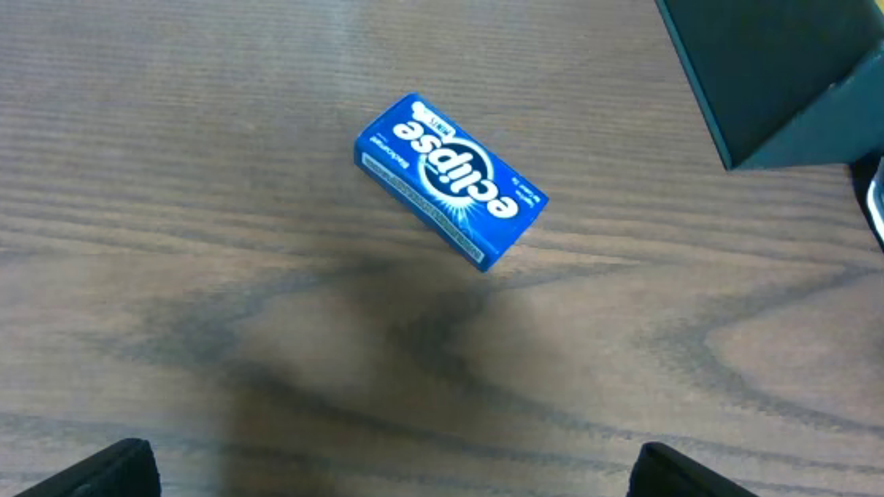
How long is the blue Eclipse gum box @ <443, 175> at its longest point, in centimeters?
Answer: 7.6 cm
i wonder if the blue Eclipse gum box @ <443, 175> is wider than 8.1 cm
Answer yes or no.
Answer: no
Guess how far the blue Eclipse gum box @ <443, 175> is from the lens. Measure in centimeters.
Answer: 20.9 cm
